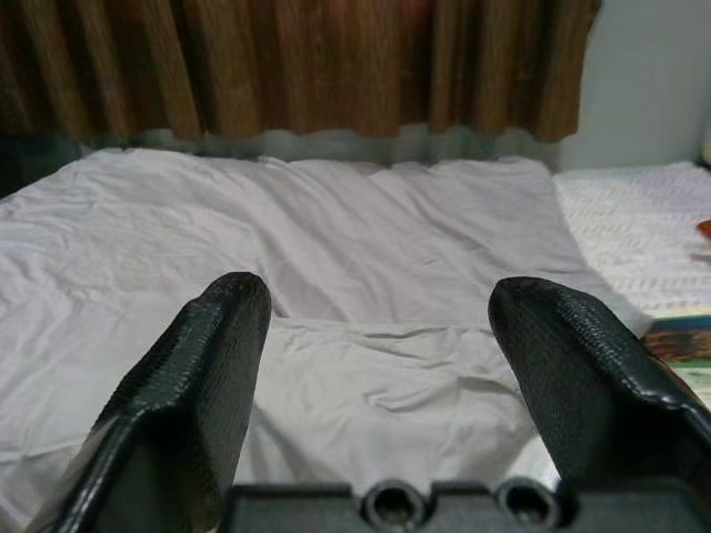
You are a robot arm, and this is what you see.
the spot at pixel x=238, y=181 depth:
106 cm.
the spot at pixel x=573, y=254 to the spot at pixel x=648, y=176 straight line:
53 cm.
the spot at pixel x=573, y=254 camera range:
76 cm.
